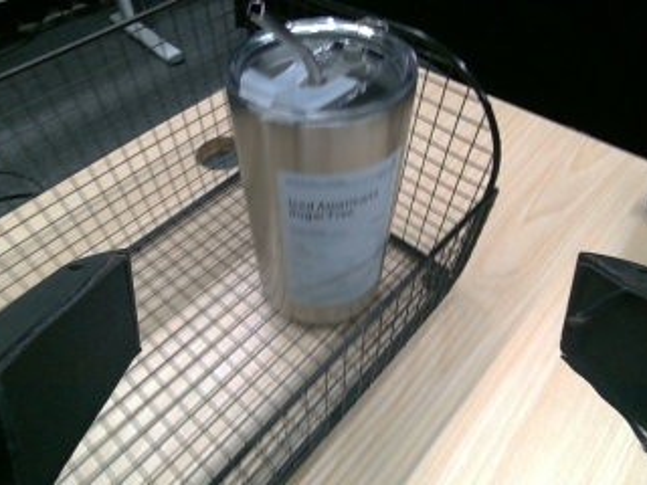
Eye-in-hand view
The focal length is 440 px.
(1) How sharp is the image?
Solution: It is somewhat soft and blurry, so the small print is hard to read.
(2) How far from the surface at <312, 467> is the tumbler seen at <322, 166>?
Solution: 17.5 cm
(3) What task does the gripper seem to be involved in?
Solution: It seems to be placing a drink cup into a wire container or picking it up from there.
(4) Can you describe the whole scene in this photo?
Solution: A metallic tumbler with a clear lid, a straw and a printed label stands in a black wire mesh basket on a light wooden table. Two dark gripper fingers reach in from the left and right edges. The background is dark, with a grey floor visible at the upper left.
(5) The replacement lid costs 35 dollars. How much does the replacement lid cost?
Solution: 35 dollars
